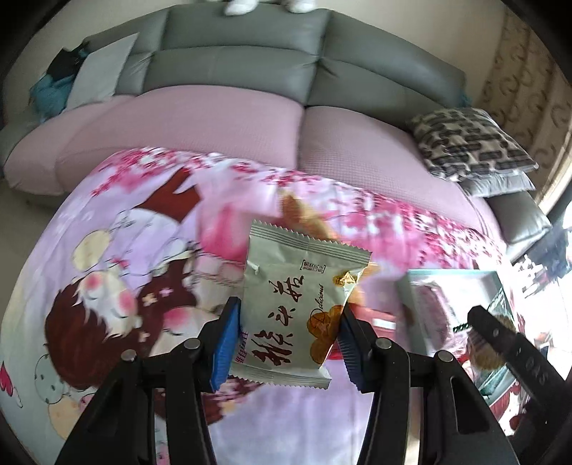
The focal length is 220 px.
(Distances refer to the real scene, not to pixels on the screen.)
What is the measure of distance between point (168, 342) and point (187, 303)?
0.047 meters

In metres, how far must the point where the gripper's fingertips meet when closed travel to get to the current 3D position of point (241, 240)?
0.151

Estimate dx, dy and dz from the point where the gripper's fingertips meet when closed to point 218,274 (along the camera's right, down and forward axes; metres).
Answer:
(-0.074, -0.003, 0.103)

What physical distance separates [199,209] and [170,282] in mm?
107

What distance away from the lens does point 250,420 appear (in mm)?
152

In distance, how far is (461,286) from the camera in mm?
290

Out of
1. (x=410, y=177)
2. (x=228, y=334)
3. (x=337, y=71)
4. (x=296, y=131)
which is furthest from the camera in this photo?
(x=337, y=71)

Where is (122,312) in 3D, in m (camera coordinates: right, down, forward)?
(-0.175, 0.072, 0.180)

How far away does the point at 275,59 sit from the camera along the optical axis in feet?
2.153

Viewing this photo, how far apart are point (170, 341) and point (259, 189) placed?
0.239 meters

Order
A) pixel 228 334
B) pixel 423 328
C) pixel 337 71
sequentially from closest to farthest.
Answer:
1. pixel 228 334
2. pixel 423 328
3. pixel 337 71

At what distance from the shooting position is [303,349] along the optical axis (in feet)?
0.335

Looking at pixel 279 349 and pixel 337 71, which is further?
pixel 337 71

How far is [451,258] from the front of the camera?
1.079 ft

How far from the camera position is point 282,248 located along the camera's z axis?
11.5 centimetres

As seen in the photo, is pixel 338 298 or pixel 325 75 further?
pixel 325 75

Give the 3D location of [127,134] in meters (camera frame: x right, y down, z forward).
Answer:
(-0.410, -0.290, 0.405)

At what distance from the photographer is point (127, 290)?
0.635ft

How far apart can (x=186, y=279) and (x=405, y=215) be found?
1.233ft

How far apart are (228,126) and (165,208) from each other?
31.6cm

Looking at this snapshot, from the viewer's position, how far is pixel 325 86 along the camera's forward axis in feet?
2.358

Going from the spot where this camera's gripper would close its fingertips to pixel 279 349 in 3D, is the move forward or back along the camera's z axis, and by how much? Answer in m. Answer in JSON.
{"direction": "back", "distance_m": 0.028}

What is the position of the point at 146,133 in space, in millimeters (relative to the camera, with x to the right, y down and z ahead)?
(-342, -277, 407)

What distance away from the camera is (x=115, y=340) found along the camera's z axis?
16.1 cm

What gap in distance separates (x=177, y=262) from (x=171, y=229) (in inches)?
1.86

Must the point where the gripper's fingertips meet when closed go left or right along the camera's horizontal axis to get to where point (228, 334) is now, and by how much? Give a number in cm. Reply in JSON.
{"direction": "left", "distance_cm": 2.5}

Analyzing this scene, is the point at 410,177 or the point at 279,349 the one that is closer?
the point at 279,349
